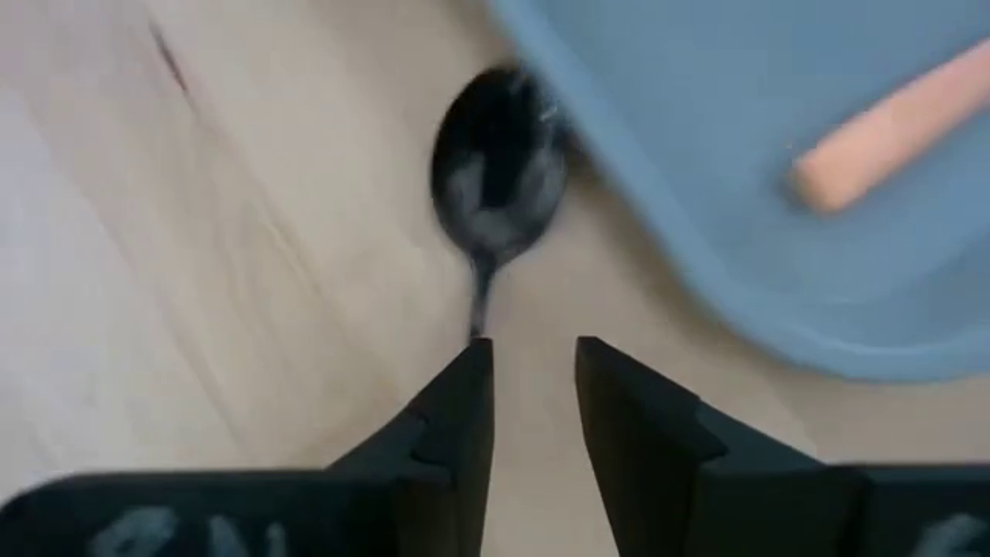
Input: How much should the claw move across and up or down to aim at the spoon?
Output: 0.9 cm left, 3.3 cm up
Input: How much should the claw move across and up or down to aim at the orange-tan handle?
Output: 10.3 cm right, 3.9 cm up
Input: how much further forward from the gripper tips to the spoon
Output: about 5.7 cm
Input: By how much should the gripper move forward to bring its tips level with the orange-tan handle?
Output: about 6.0 cm
